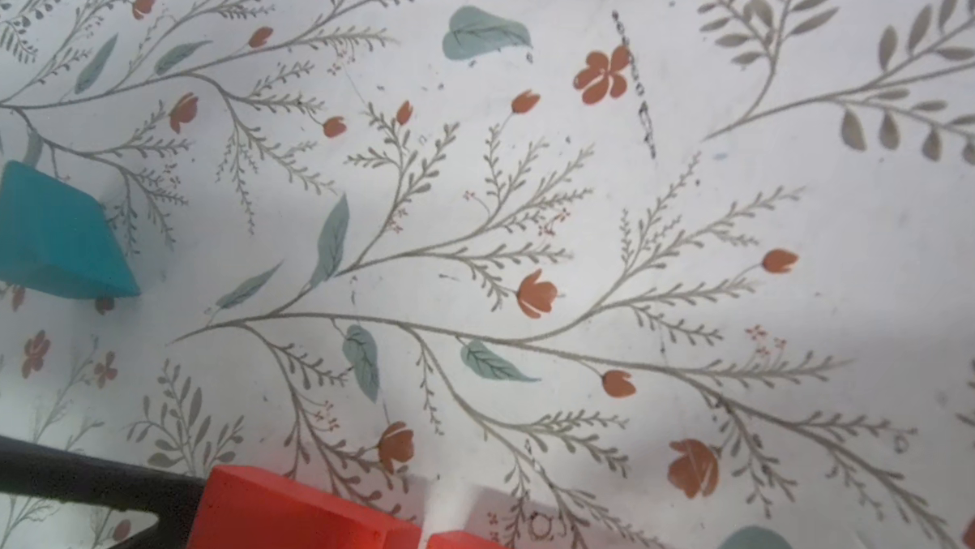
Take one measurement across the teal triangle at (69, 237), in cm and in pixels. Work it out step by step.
True span ≈ 4.0 cm
Edges: (53, 295), (82, 191)
Span in the image = √((82 − 53)² + (295 − 191)²) = 108 px
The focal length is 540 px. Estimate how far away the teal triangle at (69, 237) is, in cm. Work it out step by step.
Distance from the camera = focal length × true span / span in the image = 540 × 4.0 / 108 = 20.0 cm
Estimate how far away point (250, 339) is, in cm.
17.5
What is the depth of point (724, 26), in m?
0.142
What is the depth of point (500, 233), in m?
0.151
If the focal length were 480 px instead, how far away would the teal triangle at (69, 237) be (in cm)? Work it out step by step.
Distance from the camera = focal length × true span / span in the image = 480 × 4.0 / 108 = 17.8 cm
